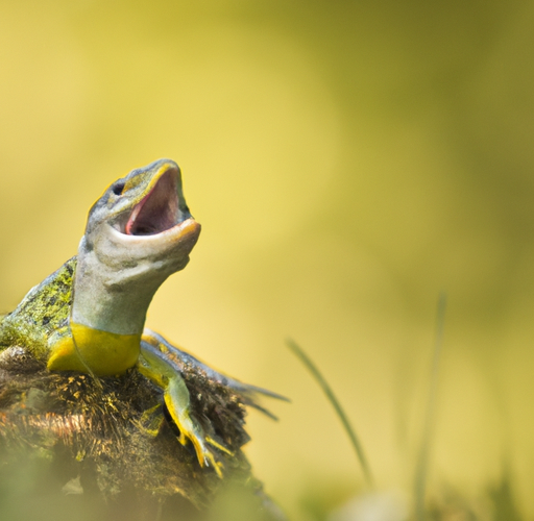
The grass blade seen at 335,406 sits 17.6 centimeters from the camera.
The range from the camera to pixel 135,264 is 21.9 centimeters.
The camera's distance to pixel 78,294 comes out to 23.1 centimeters.
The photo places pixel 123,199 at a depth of 22.7 centimeters.
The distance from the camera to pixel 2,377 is 22.0 centimeters.
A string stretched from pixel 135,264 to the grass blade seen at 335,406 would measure 6.8 centimeters.
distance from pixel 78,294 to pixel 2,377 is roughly 2.8 centimeters
